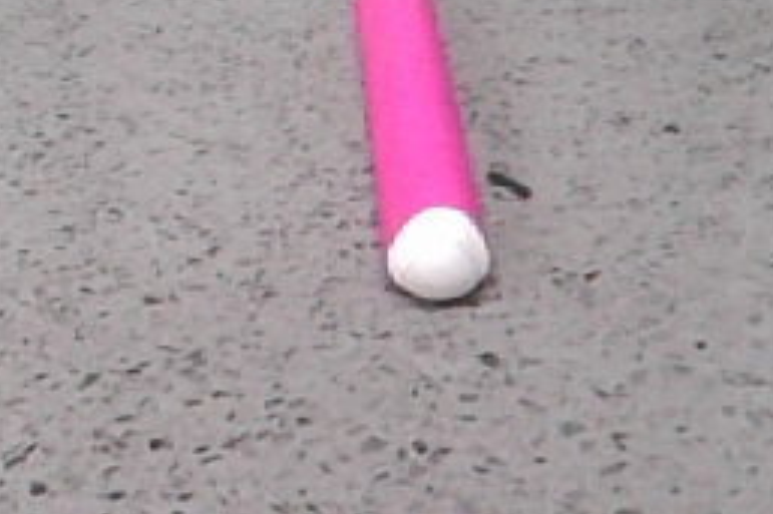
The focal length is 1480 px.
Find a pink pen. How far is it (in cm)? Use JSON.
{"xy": [413, 100], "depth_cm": 25.8}
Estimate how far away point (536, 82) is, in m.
0.283
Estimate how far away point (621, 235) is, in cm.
23.8
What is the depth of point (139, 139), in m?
0.283
